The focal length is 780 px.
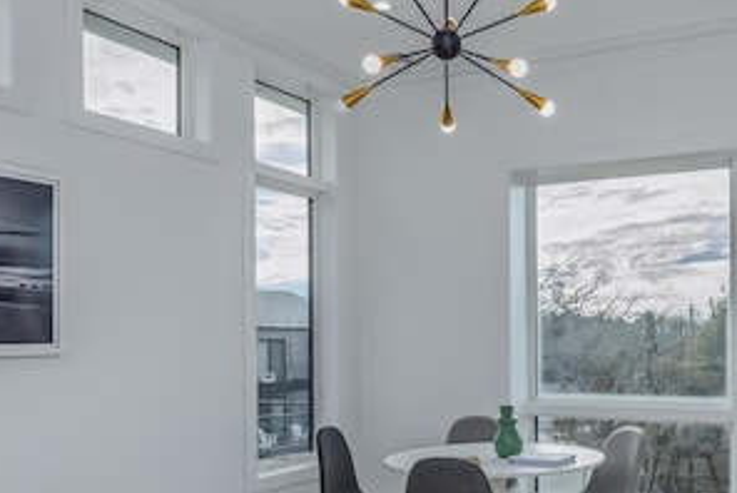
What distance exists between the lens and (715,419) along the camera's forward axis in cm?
404

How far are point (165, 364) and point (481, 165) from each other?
2207 mm

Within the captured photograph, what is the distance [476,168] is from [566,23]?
1056mm

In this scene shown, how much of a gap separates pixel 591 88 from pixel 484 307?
4.76ft

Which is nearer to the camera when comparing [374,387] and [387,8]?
[387,8]

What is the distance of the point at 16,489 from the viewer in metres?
3.44

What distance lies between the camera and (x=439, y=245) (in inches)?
199

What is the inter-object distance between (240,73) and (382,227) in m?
1.30

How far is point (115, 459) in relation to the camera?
384 cm

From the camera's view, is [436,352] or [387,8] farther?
[436,352]

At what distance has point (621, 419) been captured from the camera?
171 inches

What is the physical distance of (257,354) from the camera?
4.71 m

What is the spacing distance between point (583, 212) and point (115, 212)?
2.61 metres

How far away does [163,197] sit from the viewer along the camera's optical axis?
4.22 m

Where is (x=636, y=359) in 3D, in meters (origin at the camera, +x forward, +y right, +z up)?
(4.43, 1.60, -0.67)

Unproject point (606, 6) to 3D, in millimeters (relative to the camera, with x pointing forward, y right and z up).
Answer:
(4034, 1230, 1217)

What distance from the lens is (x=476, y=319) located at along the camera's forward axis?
4.84 meters

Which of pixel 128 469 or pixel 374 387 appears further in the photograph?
pixel 374 387

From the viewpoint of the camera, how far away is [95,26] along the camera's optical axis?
164 inches

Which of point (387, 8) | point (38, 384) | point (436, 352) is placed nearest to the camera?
point (38, 384)

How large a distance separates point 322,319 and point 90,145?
1.85 m

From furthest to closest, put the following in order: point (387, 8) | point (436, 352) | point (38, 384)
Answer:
point (436, 352), point (387, 8), point (38, 384)

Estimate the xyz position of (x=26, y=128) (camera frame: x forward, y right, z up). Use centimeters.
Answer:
(367, -140, 47)
